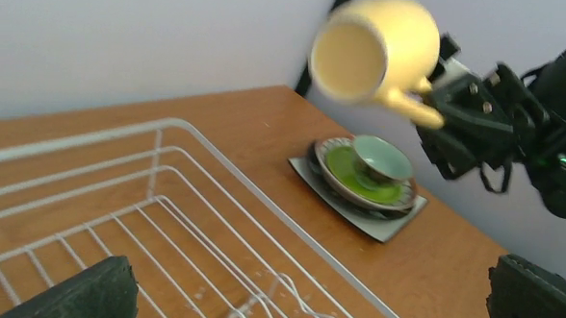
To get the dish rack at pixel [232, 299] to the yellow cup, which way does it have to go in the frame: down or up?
Up.

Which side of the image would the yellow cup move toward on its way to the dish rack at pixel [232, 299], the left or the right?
Left.

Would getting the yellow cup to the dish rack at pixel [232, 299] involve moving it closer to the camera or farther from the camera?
Farther.

